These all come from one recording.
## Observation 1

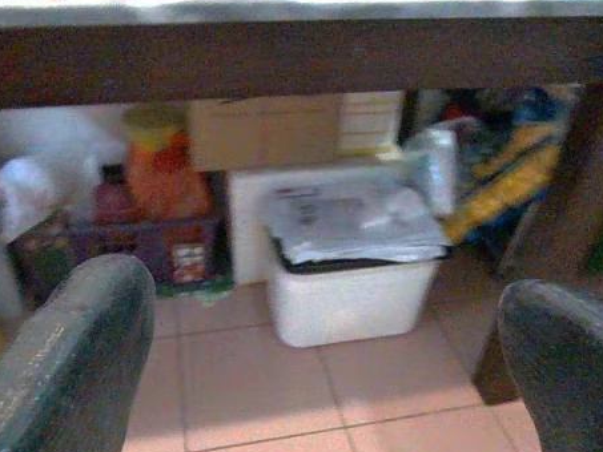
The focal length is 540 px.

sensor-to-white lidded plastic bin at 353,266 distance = 957 millimetres
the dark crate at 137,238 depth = 1095 millimetres
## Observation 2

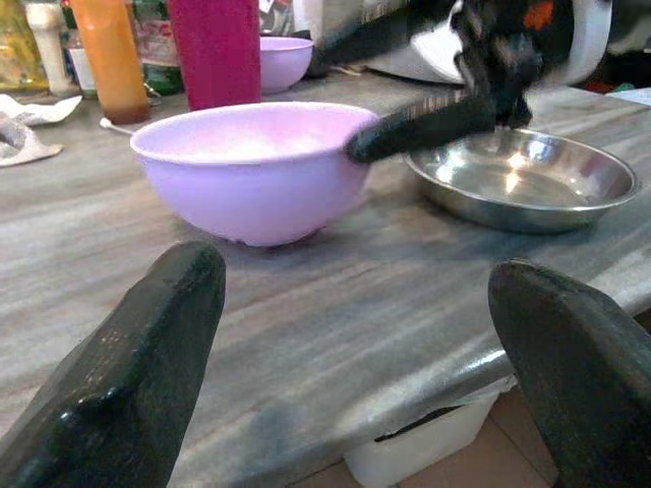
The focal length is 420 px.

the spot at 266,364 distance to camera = 173 millimetres
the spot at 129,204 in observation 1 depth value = 1071 millimetres
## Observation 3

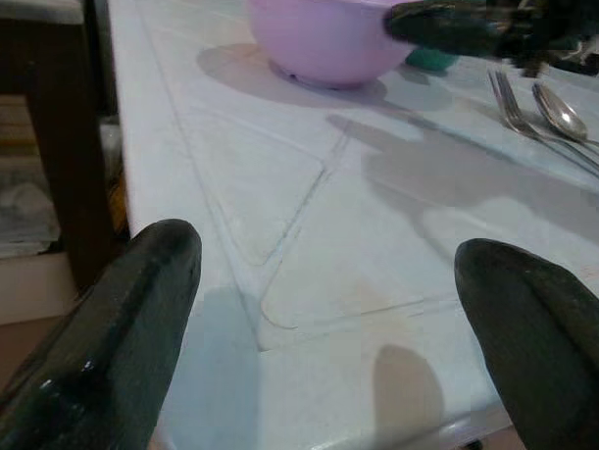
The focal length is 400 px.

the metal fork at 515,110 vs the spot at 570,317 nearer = the spot at 570,317
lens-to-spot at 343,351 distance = 119 millimetres
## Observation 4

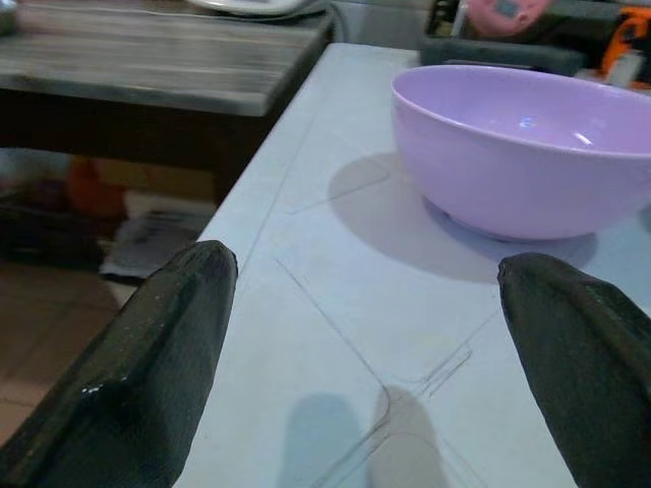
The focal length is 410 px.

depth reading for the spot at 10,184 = 1120 millimetres
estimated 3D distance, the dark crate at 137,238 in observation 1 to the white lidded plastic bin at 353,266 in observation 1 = 451 millimetres
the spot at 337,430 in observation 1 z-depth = 934 millimetres
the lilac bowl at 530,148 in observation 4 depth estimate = 154 millimetres
